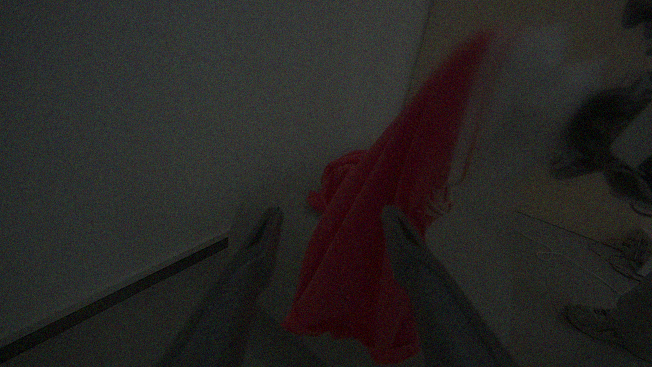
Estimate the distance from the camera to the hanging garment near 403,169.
0.214 m
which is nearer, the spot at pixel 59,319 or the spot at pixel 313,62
The spot at pixel 59,319
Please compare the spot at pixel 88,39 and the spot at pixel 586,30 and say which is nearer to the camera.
The spot at pixel 88,39
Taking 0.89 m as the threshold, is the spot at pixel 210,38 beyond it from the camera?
No
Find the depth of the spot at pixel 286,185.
0.562 m
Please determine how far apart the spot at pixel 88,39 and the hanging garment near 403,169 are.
0.555 m
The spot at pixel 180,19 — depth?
0.490 m
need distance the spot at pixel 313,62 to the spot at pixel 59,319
0.962 m
